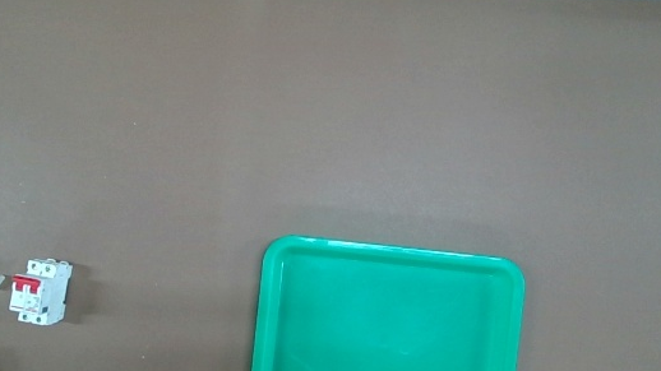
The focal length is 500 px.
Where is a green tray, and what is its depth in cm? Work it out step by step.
Position in the image: (380, 339)
Endpoints: (255, 335), (516, 363)
Size in the image = sqrt((516 - 255)**2 + (363 - 335)**2) = 262 px
Real size ~ 33.5 cm
Distance = focal length * real size / size in the image = 500 * 33.5 / 262 = 63.9 cm
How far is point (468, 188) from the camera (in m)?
0.645
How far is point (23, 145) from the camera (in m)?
0.649
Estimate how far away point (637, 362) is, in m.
0.647
